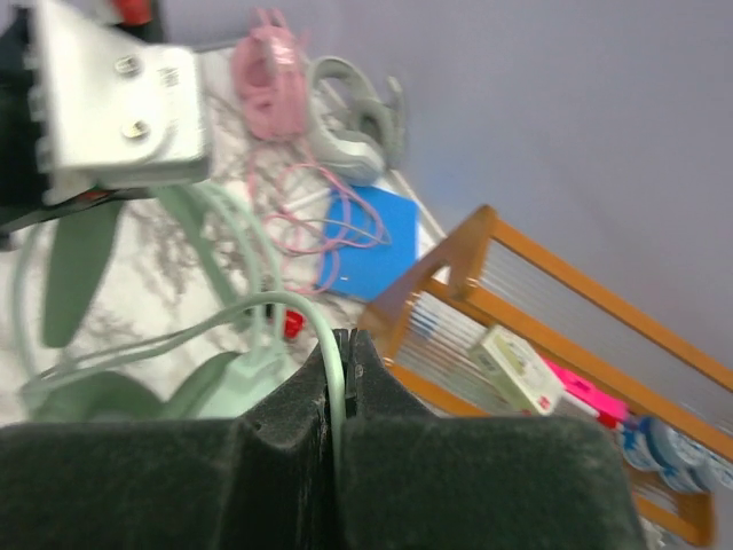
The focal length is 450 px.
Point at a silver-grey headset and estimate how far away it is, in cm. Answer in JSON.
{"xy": [357, 151], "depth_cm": 68.8}
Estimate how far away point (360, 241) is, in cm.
70.6
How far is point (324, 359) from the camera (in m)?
0.110
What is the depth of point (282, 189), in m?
0.709
